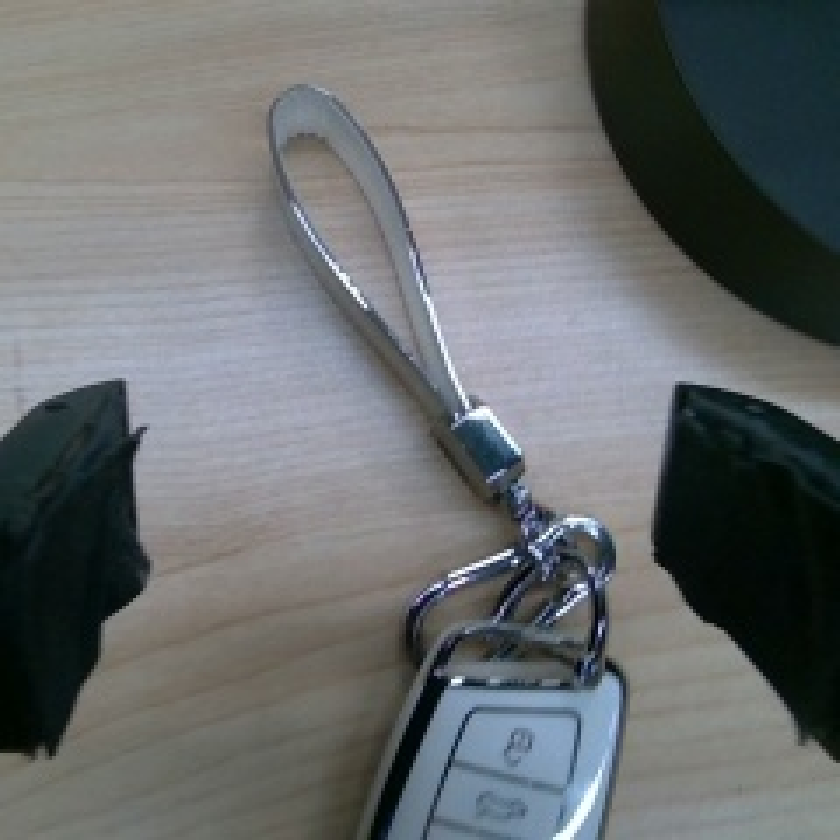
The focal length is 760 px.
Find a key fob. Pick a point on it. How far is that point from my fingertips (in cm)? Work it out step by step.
Where the fingertips would meet: at (390, 463), depth ≈ 11.2 cm
Key fob: at (505, 743), depth ≈ 13.3 cm
Forward = object depth - fingertip depth = 13.3 - 11.2 = 2.1 cm
Right of the fingertips ≈ 2.2 cm
Down from the fingertips ≈ 5.1 cm
Distance = sqrt(forward^2 + right^2 + down^2) = sqrt(2.1^2 + 2.2^2 + 5.1^2) = 5.9 cm
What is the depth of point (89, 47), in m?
0.172
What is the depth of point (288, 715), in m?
0.150
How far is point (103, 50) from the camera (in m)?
0.172
